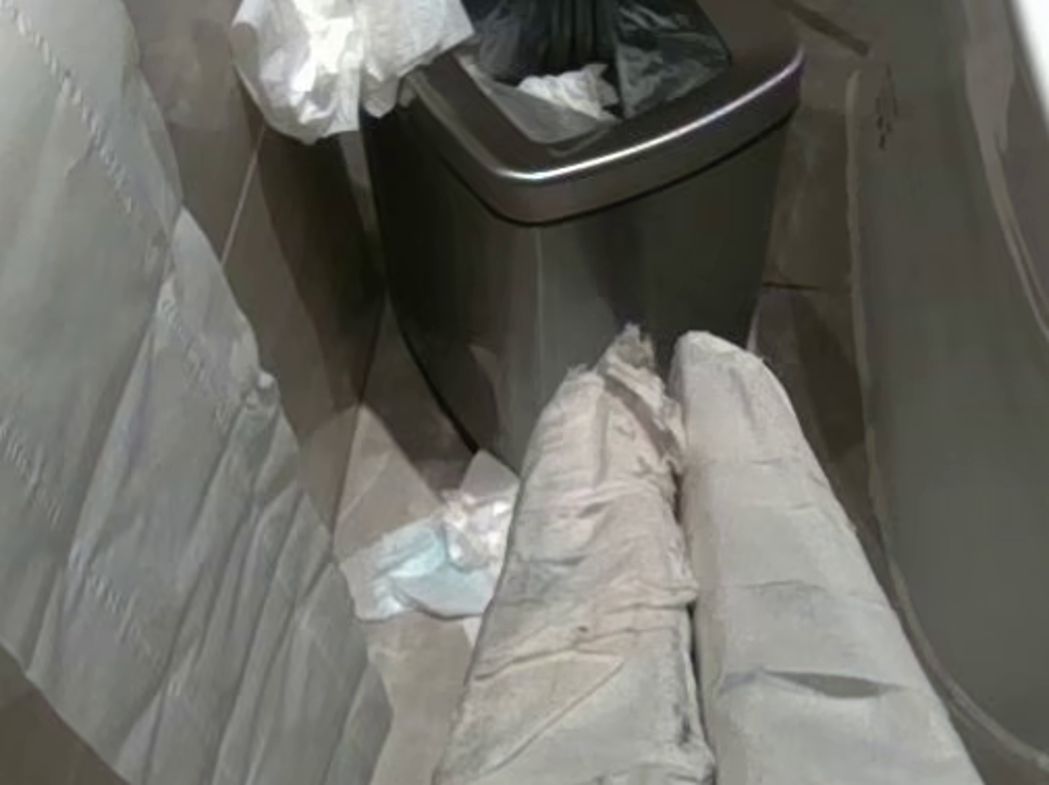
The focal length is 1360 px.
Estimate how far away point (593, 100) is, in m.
0.79
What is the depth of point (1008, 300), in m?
0.50
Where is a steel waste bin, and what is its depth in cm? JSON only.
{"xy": [582, 198], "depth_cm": 60.0}
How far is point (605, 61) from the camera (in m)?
0.76
